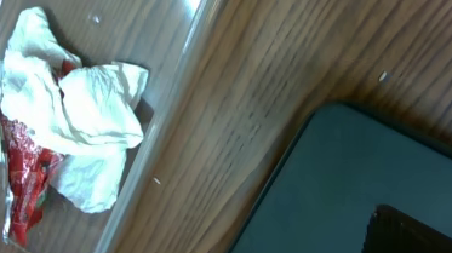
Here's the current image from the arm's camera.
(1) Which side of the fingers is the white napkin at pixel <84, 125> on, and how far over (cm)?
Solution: left: 6.2cm
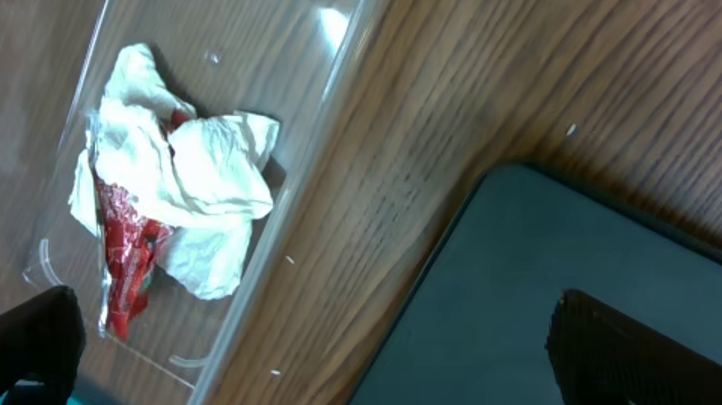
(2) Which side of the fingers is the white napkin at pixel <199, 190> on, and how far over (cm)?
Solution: left: 6.2cm
